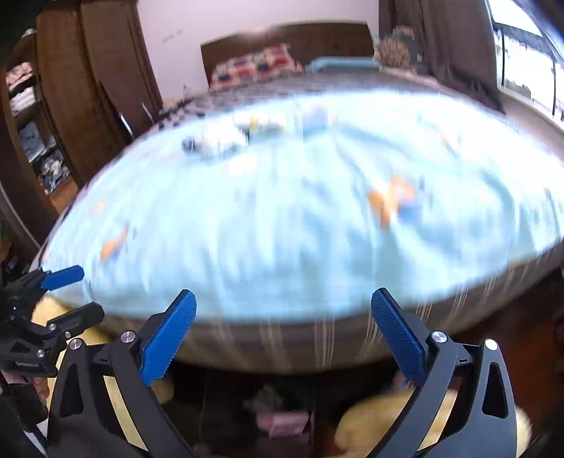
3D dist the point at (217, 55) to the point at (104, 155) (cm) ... 121
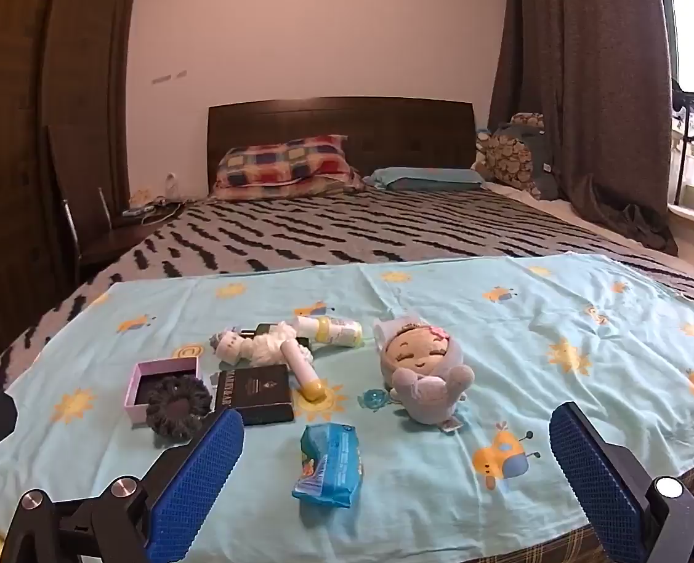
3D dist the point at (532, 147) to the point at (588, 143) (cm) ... 39
